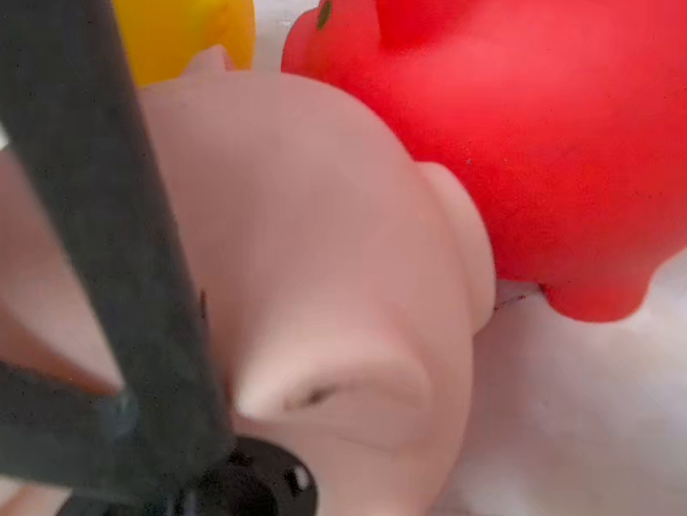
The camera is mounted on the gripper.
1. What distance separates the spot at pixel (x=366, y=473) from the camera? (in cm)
approximately 9.6 cm
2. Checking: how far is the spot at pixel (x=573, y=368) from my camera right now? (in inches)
approximately 7.3 in
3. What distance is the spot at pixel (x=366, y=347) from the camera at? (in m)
approximately 0.078 m
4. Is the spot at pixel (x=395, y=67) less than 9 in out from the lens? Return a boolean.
true
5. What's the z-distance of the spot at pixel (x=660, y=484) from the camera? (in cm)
approximately 16.8 cm
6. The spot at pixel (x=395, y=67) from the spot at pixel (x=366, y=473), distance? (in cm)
approximately 8.4 cm
